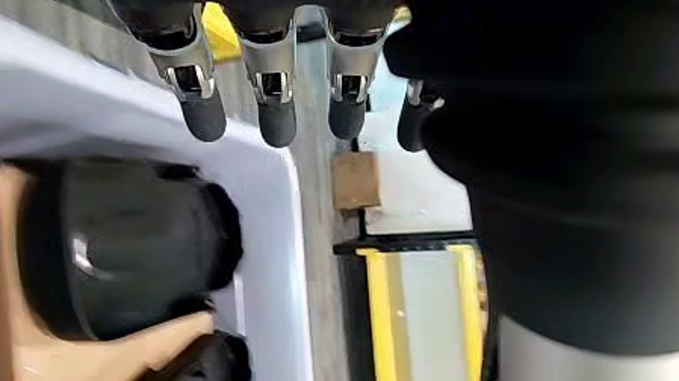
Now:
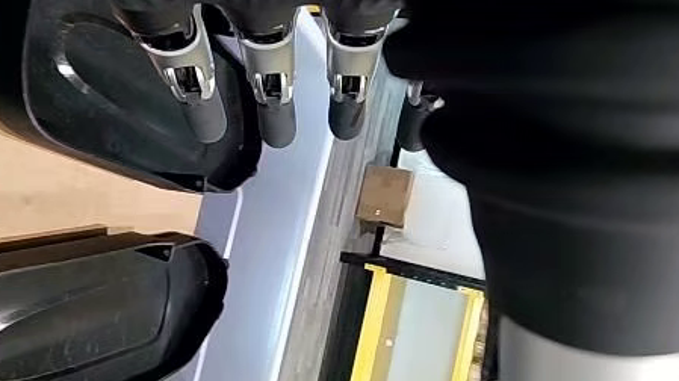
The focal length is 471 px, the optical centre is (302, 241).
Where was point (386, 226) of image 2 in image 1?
[365, 208]
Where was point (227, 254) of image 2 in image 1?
[241, 326]
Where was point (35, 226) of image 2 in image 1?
out of view
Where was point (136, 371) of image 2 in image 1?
out of view
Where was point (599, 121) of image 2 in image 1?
on the gripper
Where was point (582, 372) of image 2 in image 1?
on the gripper
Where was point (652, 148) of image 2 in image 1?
on the gripper
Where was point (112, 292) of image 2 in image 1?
out of view
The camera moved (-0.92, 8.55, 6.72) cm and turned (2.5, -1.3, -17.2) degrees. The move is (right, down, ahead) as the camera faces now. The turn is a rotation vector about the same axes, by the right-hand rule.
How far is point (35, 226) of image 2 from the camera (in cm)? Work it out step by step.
Same point in image 1: out of view, so can't triangulate
Depth by eye: about 27.3 cm
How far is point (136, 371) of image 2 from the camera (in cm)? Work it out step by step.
Same point in image 1: out of view, so can't triangulate
Depth by eye: about 36.9 cm
